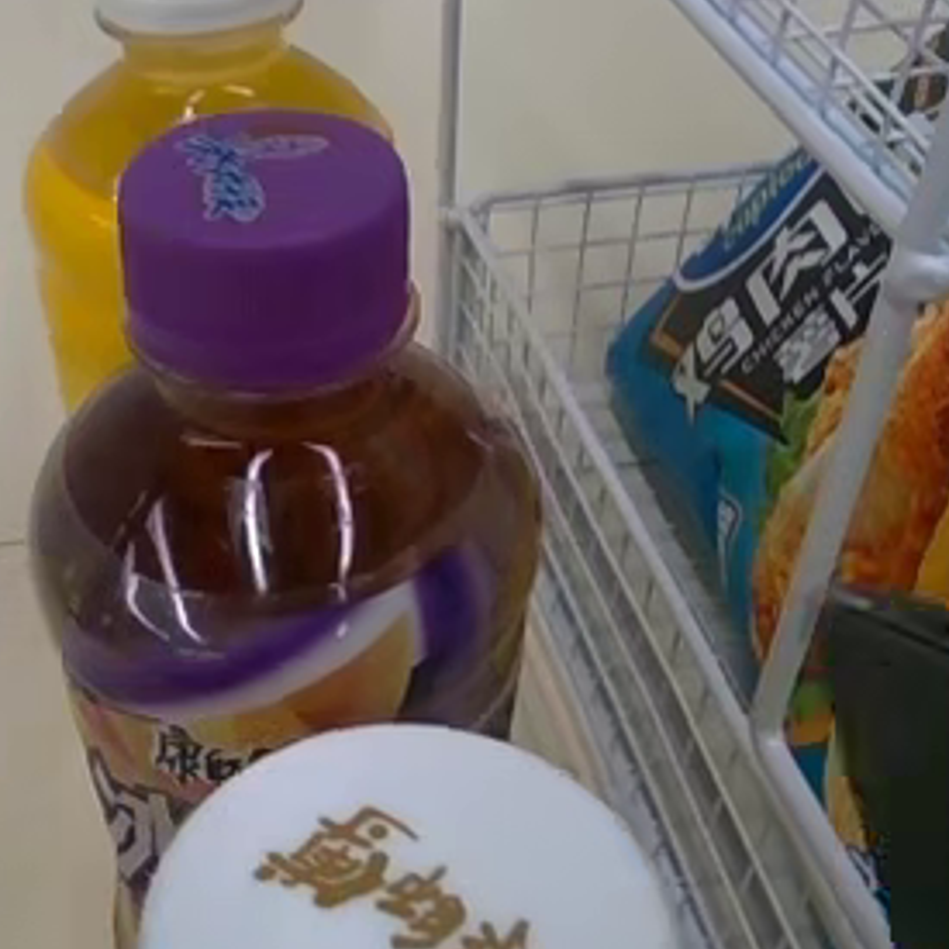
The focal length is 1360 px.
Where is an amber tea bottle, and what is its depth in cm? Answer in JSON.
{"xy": [288, 519], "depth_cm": 14.1}
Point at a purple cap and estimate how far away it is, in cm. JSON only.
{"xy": [263, 215], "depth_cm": 12.9}
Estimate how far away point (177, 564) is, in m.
0.14
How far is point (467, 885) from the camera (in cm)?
7.2
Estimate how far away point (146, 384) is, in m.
0.15
